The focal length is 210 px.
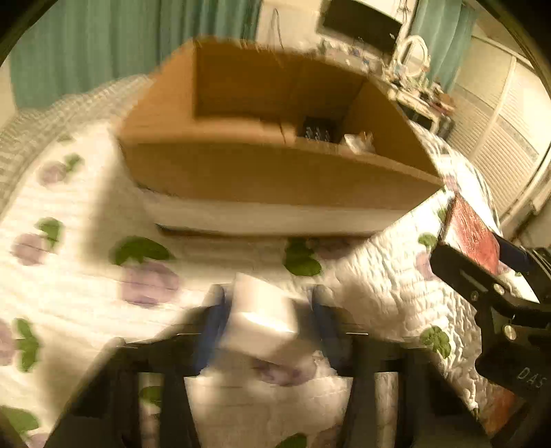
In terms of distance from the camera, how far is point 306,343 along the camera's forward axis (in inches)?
3.81

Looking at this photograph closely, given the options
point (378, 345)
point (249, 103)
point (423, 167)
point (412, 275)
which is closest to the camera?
point (378, 345)

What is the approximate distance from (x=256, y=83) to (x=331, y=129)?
12.4 cm

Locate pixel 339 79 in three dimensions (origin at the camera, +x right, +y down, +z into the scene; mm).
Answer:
(86, -188, 193)

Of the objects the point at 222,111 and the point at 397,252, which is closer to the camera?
the point at 397,252

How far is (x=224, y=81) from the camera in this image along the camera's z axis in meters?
0.189

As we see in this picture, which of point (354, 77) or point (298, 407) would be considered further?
point (354, 77)

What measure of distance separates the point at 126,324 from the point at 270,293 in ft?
0.349

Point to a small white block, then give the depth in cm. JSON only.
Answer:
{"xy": [262, 317], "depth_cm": 9.4}

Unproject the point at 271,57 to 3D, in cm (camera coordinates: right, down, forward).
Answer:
(0.4, -19.2, 16.8)

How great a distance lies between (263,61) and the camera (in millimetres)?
172

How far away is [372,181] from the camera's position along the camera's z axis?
10.4 cm

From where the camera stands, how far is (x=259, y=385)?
0.118 m

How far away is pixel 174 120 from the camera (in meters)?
0.137

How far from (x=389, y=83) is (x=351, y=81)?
5.695ft

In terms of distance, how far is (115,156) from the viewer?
0.179 m

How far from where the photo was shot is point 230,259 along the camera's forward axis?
166mm

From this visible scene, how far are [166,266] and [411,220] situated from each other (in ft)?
0.872
